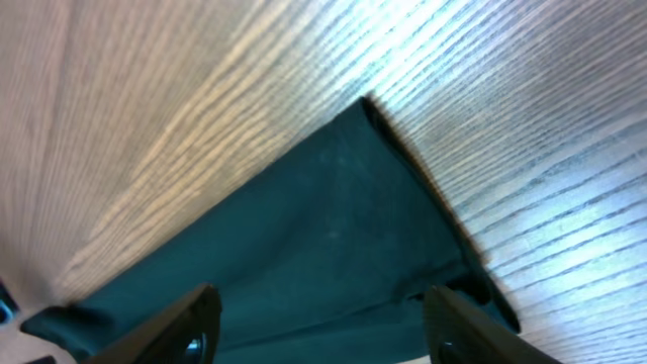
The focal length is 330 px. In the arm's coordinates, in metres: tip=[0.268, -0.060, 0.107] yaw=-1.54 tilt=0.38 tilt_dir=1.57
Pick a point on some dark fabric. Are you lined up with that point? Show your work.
Dark fabric: at (321, 248)
Where the gripper would land: (389, 174)
Gap right in the image ≈ -0.042 m
Gap up in the image ≈ -0.065 m
Image right, in the arm's axes = (cos(yaw), sin(yaw)) = (cos(-1.54), sin(-1.54)) = (0.031, -1.000)
Image up, in the arm's axes = (-sin(yaw), cos(yaw)) = (1.000, 0.031)
Move = gap right × image right + gap up × image up = -0.042 × (0.031, -1.000) + (-0.065) × (1.000, 0.031) = (-0.066, 0.040) m
New position = tip + move = (0.268, -0.060) + (-0.066, 0.040) = (0.202, -0.020) m
Distance to move = √((-0.066)² + 0.040²) = 0.077 m
Lined up (within 0.02 m)? 0.077 ≥ 0.02, so no
